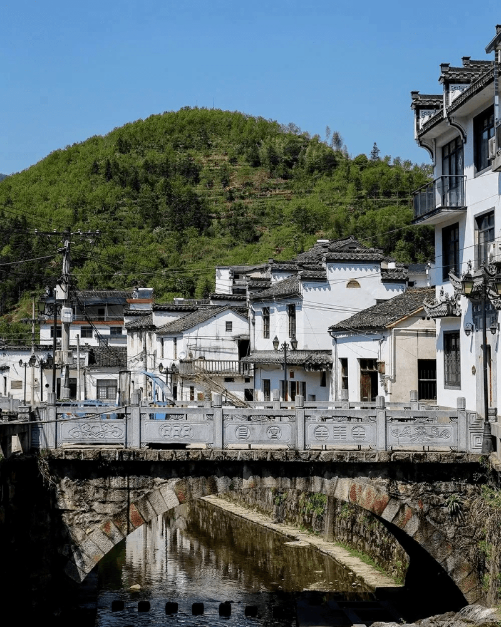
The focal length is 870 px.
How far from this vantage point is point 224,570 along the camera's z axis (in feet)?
105

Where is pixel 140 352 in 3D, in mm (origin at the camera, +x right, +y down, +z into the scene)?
(-8574, 3078, 67750)

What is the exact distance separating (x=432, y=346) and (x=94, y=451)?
18024 mm

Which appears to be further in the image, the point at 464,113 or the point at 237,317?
the point at 237,317

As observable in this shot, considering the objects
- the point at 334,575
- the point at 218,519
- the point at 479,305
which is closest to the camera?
the point at 479,305

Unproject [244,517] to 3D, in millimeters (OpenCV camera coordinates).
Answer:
(-276, 9484, 40344)

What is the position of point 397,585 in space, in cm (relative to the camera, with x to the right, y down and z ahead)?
(469, 866, 2761)

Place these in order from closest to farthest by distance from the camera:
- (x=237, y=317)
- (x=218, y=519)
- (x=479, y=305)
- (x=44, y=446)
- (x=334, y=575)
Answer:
(x=44, y=446) < (x=479, y=305) < (x=334, y=575) < (x=218, y=519) < (x=237, y=317)

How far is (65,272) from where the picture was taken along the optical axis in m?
38.7

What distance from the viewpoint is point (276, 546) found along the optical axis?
34750 mm

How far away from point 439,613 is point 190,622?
23.2 feet

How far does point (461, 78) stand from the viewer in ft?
90.2

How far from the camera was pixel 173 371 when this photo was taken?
5603 centimetres

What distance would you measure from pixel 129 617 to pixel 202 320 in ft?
103

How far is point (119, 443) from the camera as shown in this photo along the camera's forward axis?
21.1 metres

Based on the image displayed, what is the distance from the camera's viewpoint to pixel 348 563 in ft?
102

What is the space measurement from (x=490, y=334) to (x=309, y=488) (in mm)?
7529

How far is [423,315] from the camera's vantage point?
3488 cm

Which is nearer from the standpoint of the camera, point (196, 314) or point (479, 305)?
point (479, 305)

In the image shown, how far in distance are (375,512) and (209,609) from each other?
26.3 ft

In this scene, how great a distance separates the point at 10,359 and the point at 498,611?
209 ft

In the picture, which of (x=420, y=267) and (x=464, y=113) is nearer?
(x=464, y=113)

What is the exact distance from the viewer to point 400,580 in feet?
92.1
